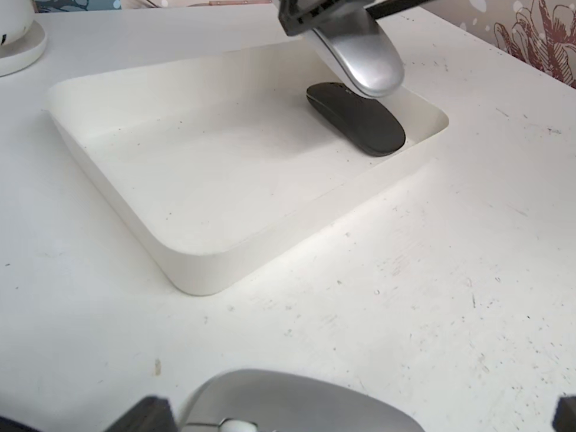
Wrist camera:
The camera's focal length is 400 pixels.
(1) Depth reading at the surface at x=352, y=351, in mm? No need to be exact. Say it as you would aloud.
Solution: Two hundred twenty-three millimetres.
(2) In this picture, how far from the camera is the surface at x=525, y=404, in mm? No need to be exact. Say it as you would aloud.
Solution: Two hundred six millimetres.
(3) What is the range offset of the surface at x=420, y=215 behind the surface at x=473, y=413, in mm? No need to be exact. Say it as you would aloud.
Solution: One hundred five millimetres.
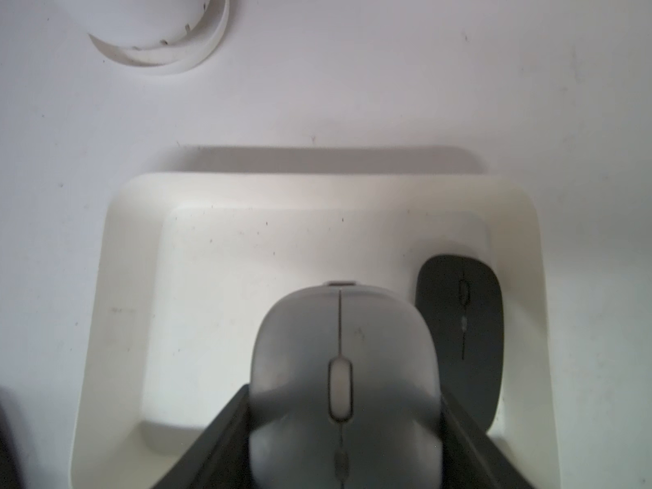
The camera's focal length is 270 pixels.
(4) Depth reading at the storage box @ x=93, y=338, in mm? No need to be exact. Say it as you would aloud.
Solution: One hundred eighty millimetres.
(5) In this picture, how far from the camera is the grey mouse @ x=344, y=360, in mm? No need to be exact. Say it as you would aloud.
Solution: Sixty-nine millimetres.
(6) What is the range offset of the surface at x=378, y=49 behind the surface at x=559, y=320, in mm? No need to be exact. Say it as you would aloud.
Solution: Forty-one millimetres.
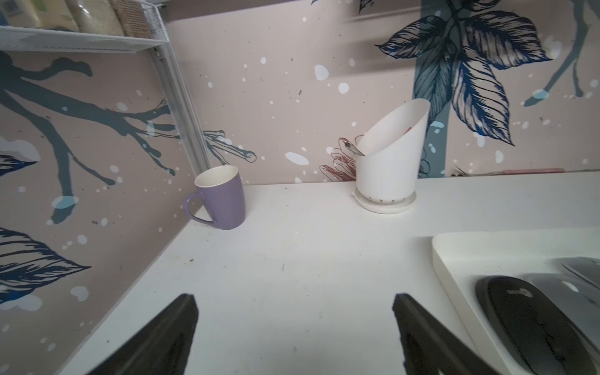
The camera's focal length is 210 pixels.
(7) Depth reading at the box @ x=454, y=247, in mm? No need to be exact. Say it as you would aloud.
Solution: Two hundred ninety-five millimetres.
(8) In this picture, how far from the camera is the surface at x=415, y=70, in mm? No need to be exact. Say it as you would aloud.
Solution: Four hundred forty-eight millimetres.
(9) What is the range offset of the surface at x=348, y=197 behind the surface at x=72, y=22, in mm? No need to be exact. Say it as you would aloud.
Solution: Two hundred eighteen millimetres.
